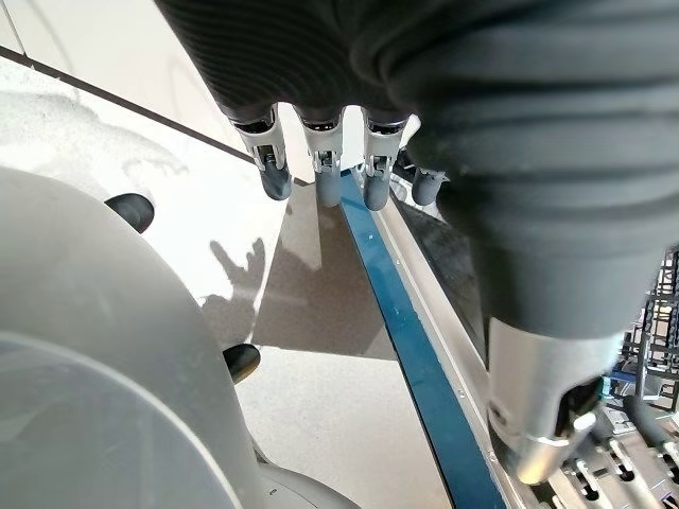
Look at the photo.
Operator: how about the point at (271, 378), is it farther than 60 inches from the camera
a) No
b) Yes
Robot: a)
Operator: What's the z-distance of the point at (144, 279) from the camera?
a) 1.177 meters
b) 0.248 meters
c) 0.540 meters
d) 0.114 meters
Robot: d)
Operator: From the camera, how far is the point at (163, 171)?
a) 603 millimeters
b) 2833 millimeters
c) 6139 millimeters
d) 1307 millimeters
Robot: a)
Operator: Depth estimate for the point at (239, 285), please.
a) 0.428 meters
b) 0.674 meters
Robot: b)
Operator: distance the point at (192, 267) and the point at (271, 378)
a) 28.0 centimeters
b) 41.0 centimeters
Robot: a)
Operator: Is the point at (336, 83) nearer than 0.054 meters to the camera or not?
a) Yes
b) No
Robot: b)
